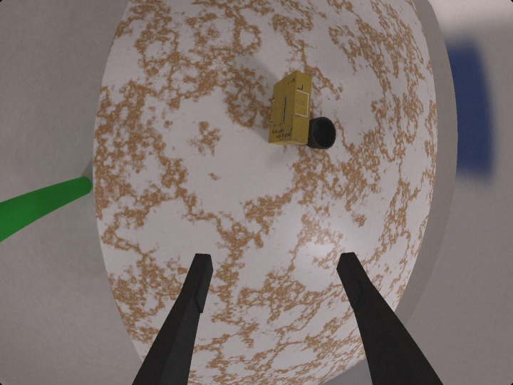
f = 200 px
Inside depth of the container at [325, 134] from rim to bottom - 1.5 cm
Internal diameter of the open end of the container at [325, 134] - 3.0 cm
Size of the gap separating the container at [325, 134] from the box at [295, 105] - 2.0 cm
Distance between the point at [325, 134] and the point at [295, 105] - 7.8 cm
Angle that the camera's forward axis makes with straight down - 24°
